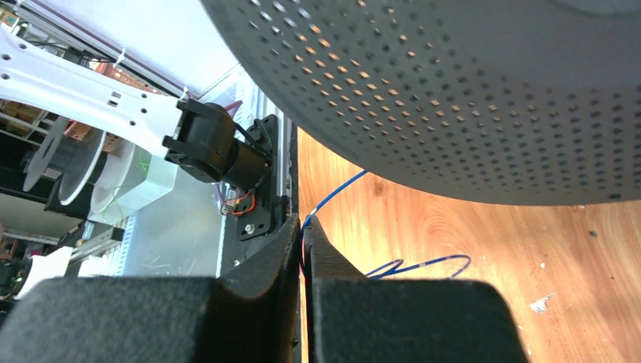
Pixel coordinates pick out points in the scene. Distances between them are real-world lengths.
The straight-line distance between the spot at (200,111) and the spot at (597,297) is 40.0 cm.
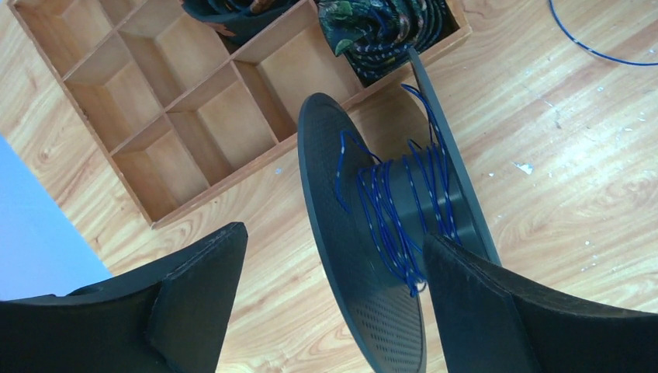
The straight-line distance between the spot at (512,347) and the spot at (493,113) is 25.8 cm.
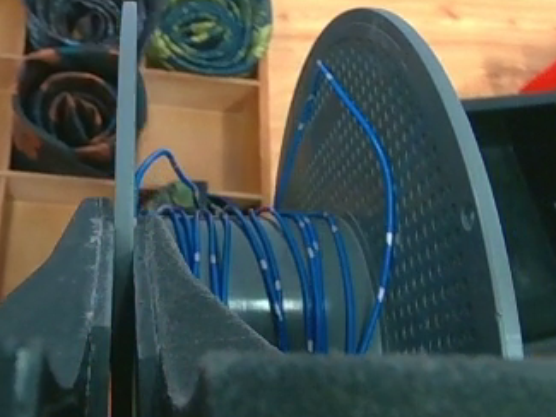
The straight-line distance between the spot at (414,82) and the spot at (192,294) is 8.7 cm.
